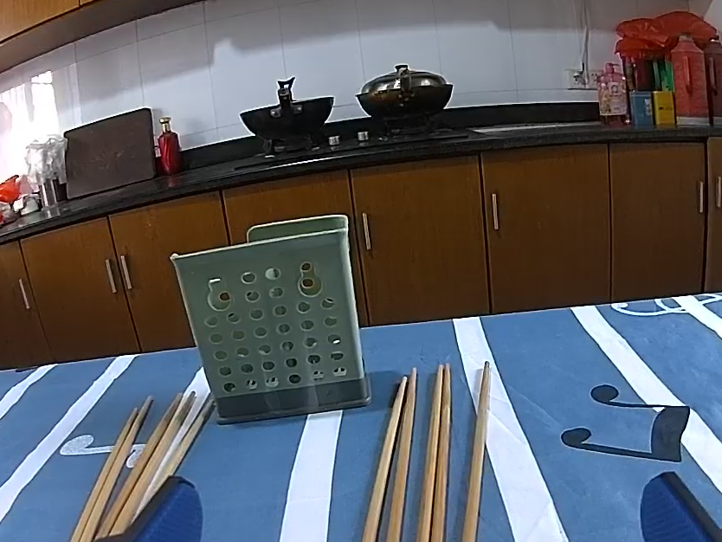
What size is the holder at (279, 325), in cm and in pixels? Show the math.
Real span ≈ 15.8 cm
Edges: (258, 225), (282, 417)
Span in the image = √((282 − 258)² + (417 − 225)²) = 193 px
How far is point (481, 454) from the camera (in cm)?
34.6
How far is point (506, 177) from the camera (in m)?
1.519
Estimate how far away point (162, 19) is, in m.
1.662
